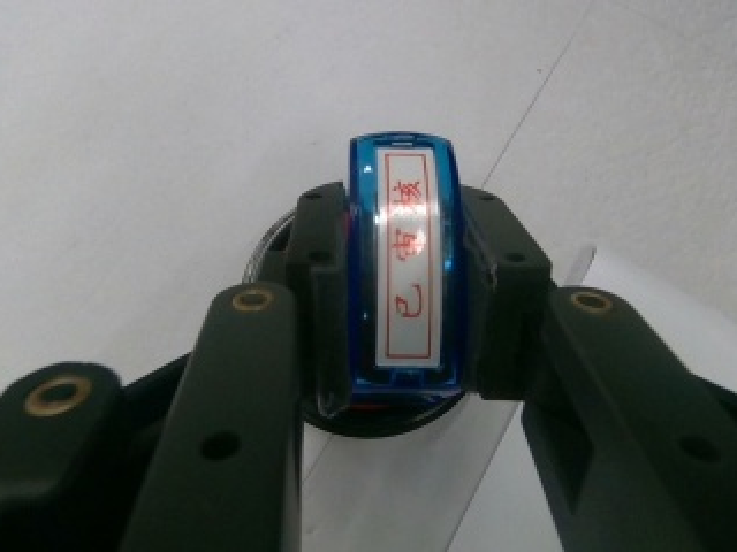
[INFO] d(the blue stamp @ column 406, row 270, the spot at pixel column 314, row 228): 2 cm
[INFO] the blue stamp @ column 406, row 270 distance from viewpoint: 10 cm
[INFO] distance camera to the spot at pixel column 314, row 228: 10 cm
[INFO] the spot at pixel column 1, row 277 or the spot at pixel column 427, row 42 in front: The spot at pixel column 1, row 277
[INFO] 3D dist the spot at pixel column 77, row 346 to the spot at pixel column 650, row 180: 18 cm
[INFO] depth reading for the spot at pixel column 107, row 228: 15 cm
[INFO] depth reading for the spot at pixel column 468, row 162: 16 cm
